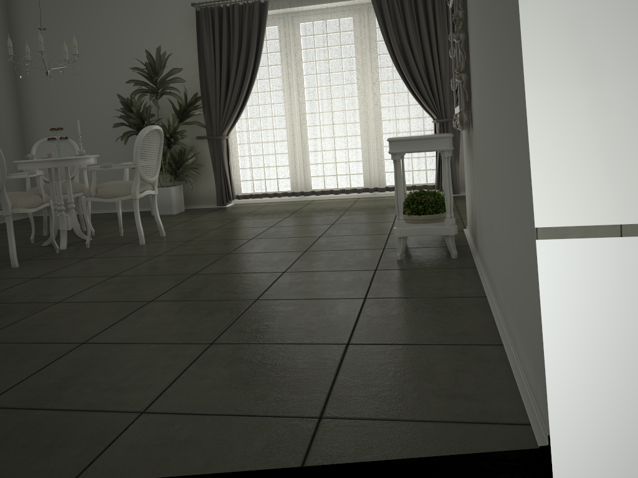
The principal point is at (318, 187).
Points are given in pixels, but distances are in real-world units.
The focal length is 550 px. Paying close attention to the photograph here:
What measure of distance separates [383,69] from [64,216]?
13.1 ft

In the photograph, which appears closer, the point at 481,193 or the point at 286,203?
the point at 481,193

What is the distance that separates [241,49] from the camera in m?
6.91

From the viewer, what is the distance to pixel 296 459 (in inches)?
57.1

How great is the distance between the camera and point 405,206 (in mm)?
3808

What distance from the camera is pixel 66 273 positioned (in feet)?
13.0

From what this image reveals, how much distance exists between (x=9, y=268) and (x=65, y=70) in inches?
167

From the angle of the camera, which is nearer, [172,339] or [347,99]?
[172,339]

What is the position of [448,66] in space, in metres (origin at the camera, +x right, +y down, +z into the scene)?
(1.51, -1.41, 6.45)

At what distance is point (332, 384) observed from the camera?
73.8 inches

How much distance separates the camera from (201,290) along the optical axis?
127 inches

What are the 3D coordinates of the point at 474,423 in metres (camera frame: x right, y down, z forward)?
(0.44, 0.67, 1.56)

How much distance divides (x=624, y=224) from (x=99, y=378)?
12.7ft

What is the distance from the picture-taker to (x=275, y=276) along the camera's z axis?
3417 millimetres

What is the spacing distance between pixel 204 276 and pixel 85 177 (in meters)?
2.83

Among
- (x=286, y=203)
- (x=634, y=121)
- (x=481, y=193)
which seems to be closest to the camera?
(x=481, y=193)

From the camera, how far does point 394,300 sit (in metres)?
2.75

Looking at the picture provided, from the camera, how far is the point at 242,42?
694 centimetres

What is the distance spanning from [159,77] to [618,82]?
16.2 ft

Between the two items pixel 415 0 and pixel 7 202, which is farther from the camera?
pixel 415 0

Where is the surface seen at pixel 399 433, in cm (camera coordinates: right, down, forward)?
(22, 69, 154)

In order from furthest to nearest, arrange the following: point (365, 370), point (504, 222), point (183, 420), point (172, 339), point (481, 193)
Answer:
point (481, 193)
point (172, 339)
point (504, 222)
point (365, 370)
point (183, 420)

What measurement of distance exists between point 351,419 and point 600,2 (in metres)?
3.82
